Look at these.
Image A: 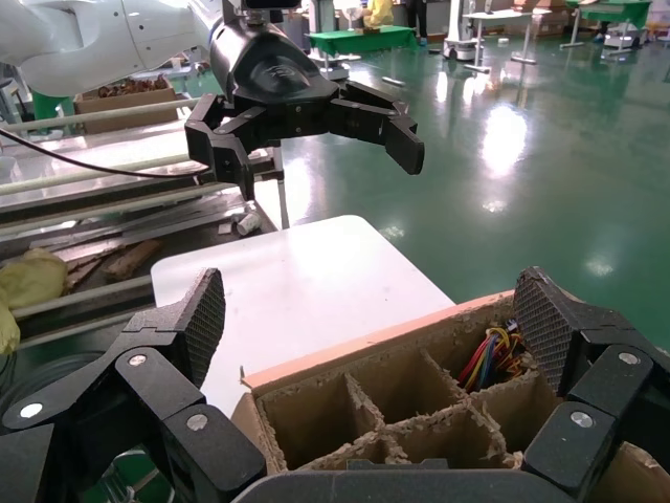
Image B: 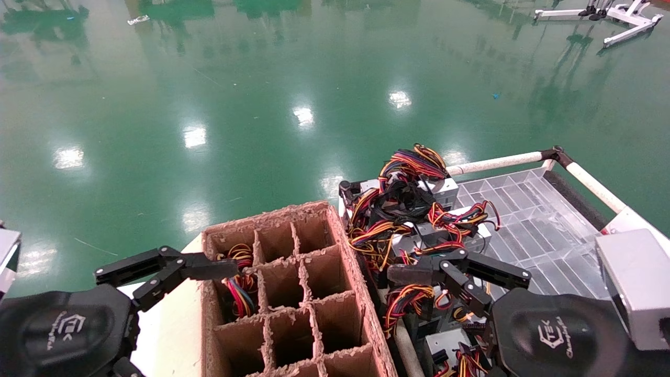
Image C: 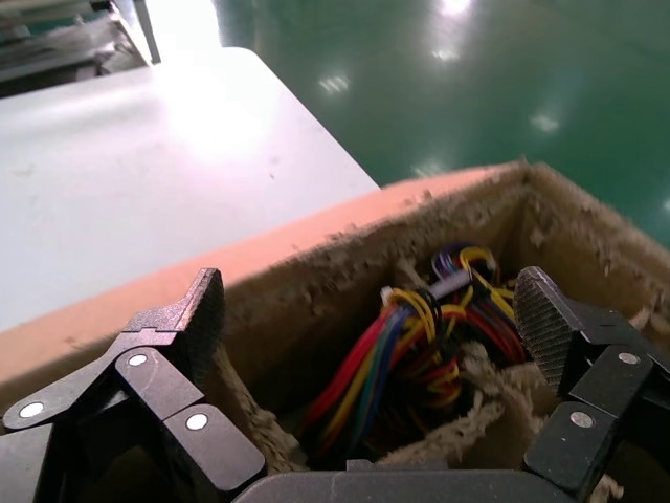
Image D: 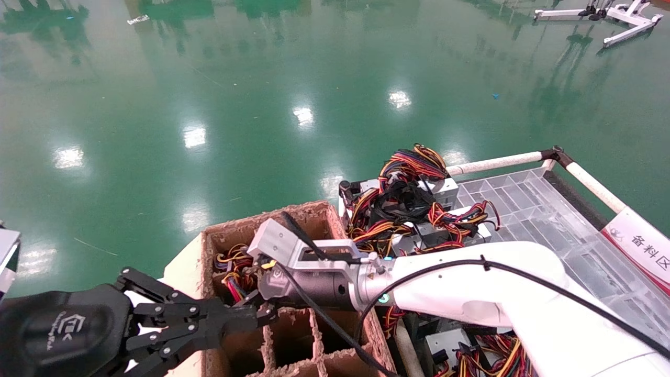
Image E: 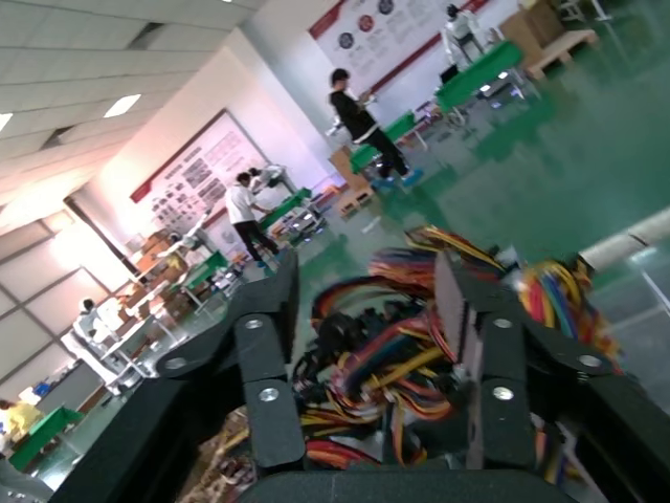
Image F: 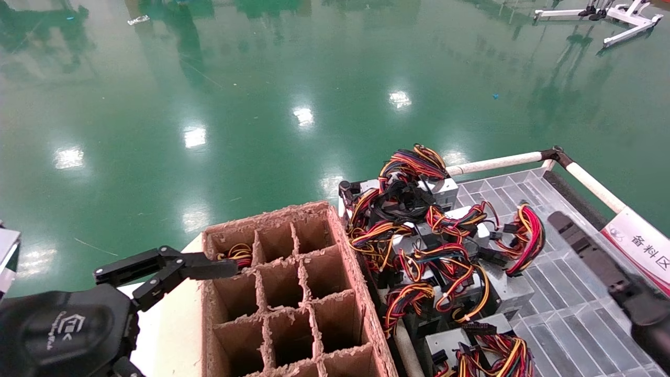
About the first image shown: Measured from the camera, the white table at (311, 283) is one hundred five centimetres away.
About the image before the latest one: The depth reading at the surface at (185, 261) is seven hundred seventy-seven centimetres.
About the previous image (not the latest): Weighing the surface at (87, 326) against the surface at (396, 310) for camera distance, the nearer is the surface at (396, 310).
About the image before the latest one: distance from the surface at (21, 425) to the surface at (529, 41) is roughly seven hundred sixty-six centimetres
